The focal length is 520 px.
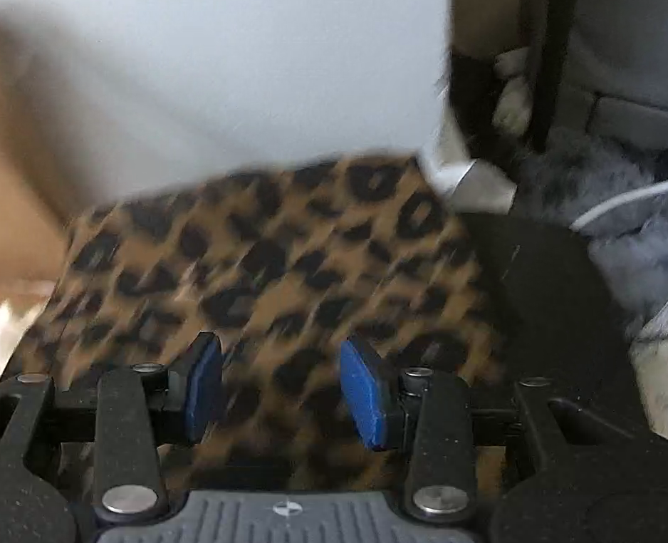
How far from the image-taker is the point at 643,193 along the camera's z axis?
303mm

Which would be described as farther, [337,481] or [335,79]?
[335,79]

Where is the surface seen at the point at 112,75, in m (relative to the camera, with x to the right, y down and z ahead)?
(-0.104, -0.091, 0.221)

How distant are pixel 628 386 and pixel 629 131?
0.825ft

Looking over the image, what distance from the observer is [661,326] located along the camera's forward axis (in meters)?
0.255

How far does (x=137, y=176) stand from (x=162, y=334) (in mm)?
107

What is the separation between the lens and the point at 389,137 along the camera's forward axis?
0.820ft

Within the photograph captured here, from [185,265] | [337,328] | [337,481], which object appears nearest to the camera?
[337,481]

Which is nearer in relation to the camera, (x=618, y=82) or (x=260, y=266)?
(x=260, y=266)

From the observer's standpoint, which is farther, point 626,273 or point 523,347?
point 626,273

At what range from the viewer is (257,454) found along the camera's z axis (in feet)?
0.534

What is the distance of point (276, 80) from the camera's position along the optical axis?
0.227 meters

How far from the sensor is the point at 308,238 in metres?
0.214

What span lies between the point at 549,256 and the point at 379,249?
0.084 meters

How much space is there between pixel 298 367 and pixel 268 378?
11 mm

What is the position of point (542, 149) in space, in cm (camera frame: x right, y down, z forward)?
(16.1, -9.0, 37.6)

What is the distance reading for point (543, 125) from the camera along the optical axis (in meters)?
0.368

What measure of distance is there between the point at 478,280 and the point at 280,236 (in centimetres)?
8.2

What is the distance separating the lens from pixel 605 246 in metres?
0.308

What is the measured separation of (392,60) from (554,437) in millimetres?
191

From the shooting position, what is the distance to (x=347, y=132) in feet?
0.813

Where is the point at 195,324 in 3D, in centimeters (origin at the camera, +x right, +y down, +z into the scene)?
(-5.3, 2.1, 19.8)

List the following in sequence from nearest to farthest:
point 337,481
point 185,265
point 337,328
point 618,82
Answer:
point 337,481 → point 337,328 → point 185,265 → point 618,82
